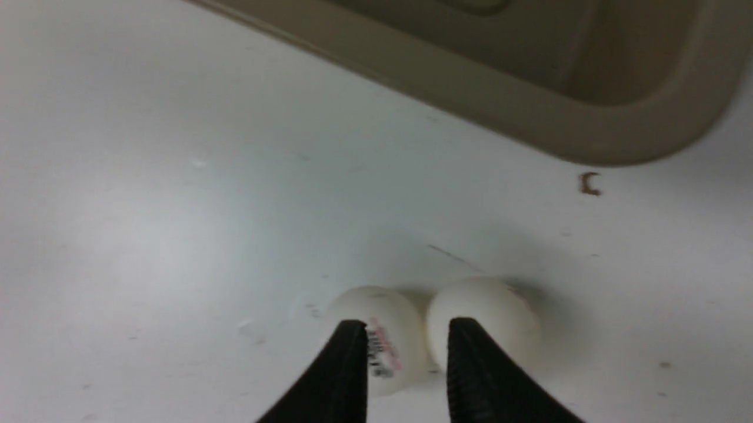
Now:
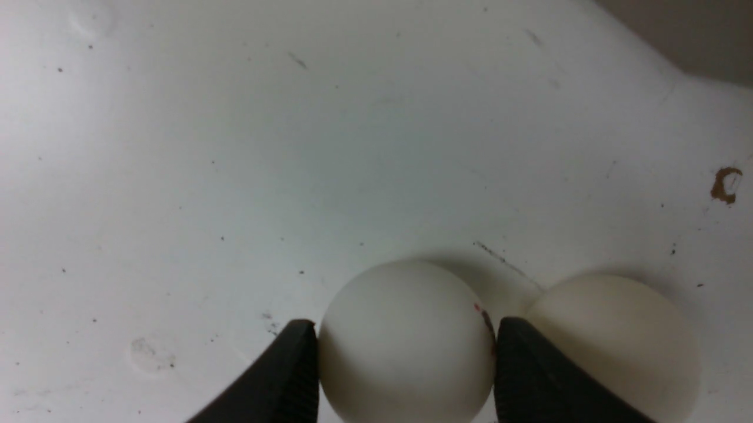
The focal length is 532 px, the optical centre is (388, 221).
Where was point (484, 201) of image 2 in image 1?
[427, 218]
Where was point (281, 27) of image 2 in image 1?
[300, 144]
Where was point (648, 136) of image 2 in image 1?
[525, 163]
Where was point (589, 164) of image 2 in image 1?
[489, 186]
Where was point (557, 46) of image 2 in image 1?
[454, 123]
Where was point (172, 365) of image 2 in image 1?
[262, 341]
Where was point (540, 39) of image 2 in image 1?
[442, 121]
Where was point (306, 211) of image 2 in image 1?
[324, 240]
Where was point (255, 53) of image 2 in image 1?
[288, 160]
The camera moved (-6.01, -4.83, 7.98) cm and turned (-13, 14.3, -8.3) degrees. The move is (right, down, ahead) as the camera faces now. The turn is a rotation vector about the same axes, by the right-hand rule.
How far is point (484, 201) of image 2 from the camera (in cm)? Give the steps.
Same point in image 1: (427, 218)
Lens distortion: small
With the camera's turn undone = (427, 218) rotated by (13, -14.3, 8.3) degrees = (301, 90)
Disparity in x = 301 - 484 = -183 px
Pixels from centre = 301 - 388 = -87 px
Depth = (focal length · move right - pixels from centre · move ahead) / disparity = (532 · (-6.01) - (-87) · 7.98) / (-183) = (-3197.32 - (-694.26)) / (-183) = -2503.06 / (-183) = 13.7 cm
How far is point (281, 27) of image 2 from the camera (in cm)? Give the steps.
Same point in image 1: (300, 144)
Lens distortion: small
With the camera's turn undone = (300, 144) rotated by (13, -14.3, 8.3) degrees = (167, -22)
Disparity in x = 167 - 281 = -114 px
Pixels from centre = 167 - 388 = -221 px
Depth = (focal length · move right - pixels from centre · move ahead) / disparity = (532 · (-6.01) - (-221) · 7.98) / (-114) = (-3197.32 - (-1763.58)) / (-114) = -1433.74 / (-114) = 12.6 cm
